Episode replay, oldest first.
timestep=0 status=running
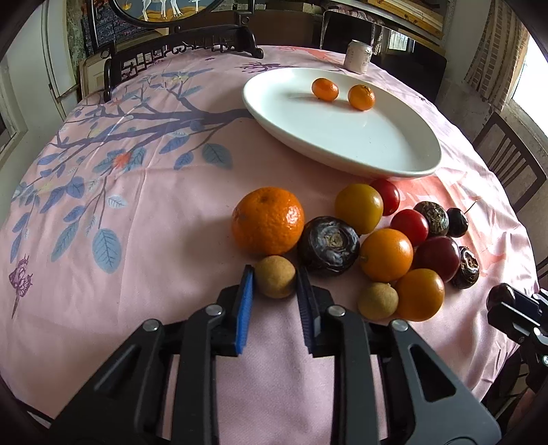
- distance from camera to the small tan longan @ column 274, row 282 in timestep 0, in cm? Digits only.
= 10.7
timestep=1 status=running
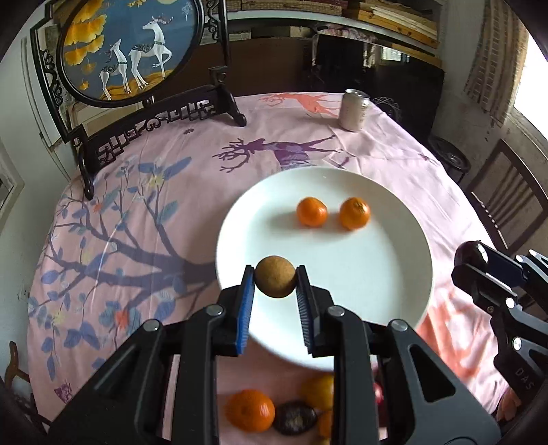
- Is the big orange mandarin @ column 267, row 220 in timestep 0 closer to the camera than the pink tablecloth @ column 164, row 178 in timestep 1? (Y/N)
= Y.
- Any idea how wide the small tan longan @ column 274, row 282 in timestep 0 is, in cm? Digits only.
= 2.2
